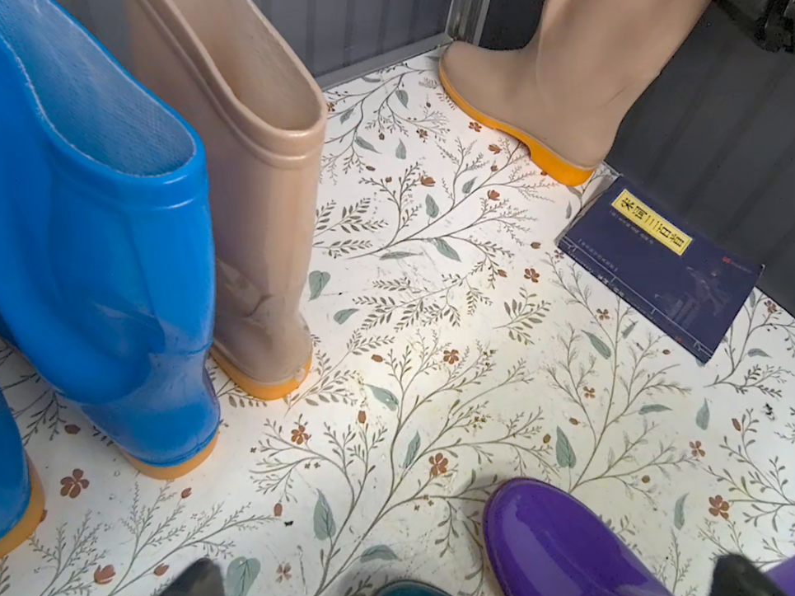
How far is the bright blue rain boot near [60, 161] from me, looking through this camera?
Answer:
18.1 cm.
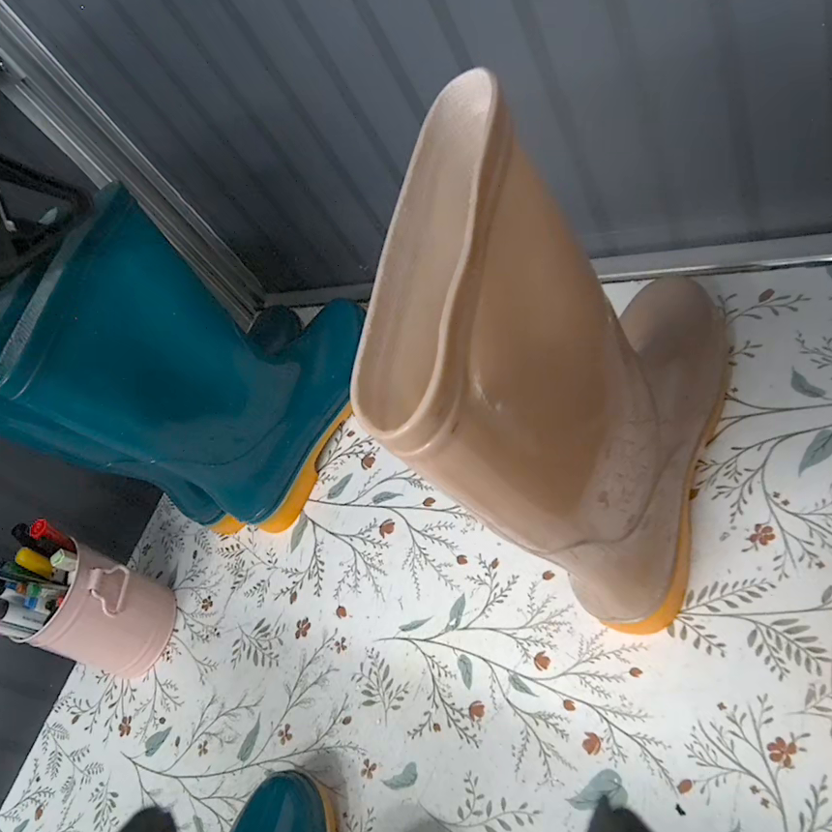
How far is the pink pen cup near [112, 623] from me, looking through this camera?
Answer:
57.9 cm.
